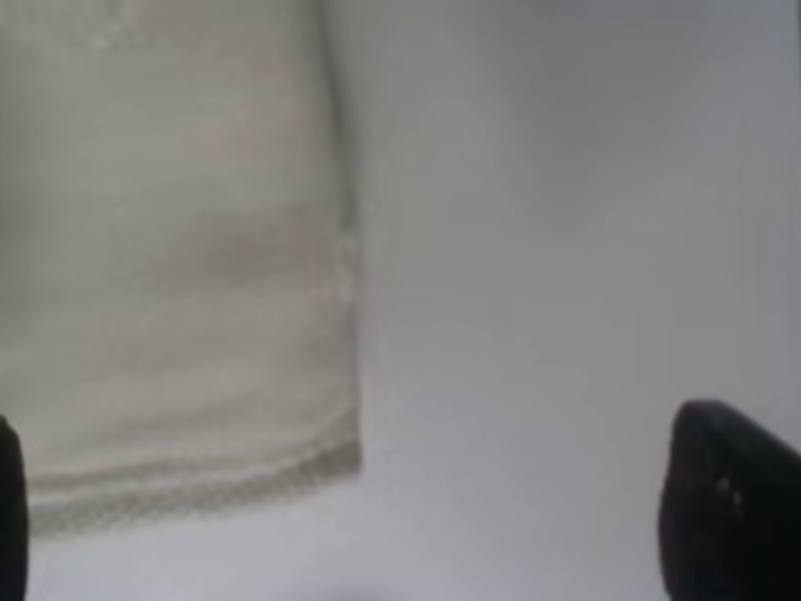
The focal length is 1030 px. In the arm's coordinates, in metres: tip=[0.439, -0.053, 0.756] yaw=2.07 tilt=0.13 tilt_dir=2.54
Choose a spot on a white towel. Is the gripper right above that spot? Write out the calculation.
White towel: pixel (50, 200)
Spot straight below the gripper: (297, 315)
Offset right in the picture ≈ -0.036 m
Offset up in the picture ≈ 0.021 m
Picture right, in the arm's axes = (cos(yaw), sin(yaw)) = (cos(2.07), sin(2.07)) = (-0.479, 0.878)
Picture up, in the arm's axes = (-sin(yaw), cos(yaw)) = (-0.878, -0.479)
Move = offset right × picture right + offset up × picture up = -0.036 × (-0.479, 0.878) + 0.021 × (-0.878, -0.479) = (-0.001, -0.042) m
New position = tip + move = (0.439, -0.053) + (-0.001, -0.042) = (0.438, -0.095) m
Length of the move = √((-0.001)² + (-0.042)²) = 0.042 m
Lined up (within 0.02 m)? 0.042 ≥ 0.02, so no
